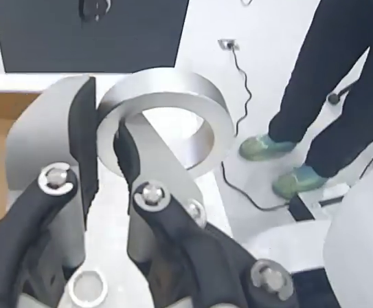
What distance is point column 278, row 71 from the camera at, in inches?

82.4 inches

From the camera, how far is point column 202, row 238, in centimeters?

8.5 centimeters

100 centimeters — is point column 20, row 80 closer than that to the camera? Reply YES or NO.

YES

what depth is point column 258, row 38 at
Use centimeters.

232.0 centimeters

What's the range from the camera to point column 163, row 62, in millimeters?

1391 millimeters

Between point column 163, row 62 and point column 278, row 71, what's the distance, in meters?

0.957 meters

